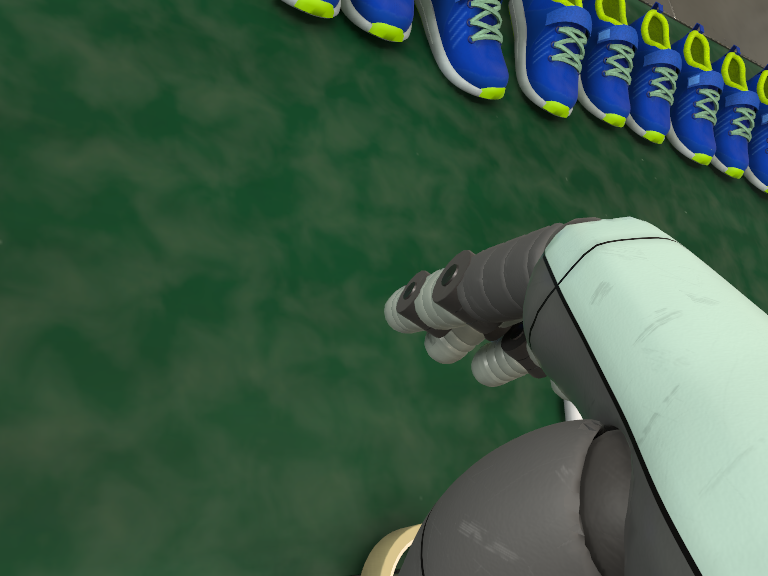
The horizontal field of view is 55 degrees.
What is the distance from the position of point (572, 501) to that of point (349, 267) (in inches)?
18.95

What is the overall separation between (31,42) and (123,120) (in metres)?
0.075

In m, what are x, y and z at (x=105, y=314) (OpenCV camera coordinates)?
(-0.169, 0.016, 0.443)

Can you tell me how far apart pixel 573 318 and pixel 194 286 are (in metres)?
0.400

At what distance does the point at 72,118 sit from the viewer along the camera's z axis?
0.482 meters

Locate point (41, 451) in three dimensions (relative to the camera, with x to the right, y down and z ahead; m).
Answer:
(-0.184, 0.088, 0.394)

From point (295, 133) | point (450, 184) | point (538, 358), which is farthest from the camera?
point (450, 184)

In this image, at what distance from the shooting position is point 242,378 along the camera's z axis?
1.573ft

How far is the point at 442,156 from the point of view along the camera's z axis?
0.691m

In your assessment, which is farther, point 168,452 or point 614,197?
point 614,197

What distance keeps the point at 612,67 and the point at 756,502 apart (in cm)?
88.0

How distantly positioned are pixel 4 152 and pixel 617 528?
0.455 metres

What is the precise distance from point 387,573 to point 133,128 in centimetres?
34.1

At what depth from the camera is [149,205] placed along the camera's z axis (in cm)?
49.0

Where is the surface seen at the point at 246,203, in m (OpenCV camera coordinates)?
(-0.101, -0.062, 0.537)

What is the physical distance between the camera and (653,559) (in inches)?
3.12

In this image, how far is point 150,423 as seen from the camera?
433 mm

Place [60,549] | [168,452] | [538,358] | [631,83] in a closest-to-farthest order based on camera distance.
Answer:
[538,358]
[60,549]
[168,452]
[631,83]

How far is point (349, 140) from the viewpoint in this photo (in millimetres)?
626

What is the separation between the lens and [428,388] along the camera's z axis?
0.568 m

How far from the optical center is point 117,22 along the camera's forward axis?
0.534 m

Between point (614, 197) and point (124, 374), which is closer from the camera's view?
point (124, 374)

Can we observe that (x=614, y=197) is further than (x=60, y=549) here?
Yes
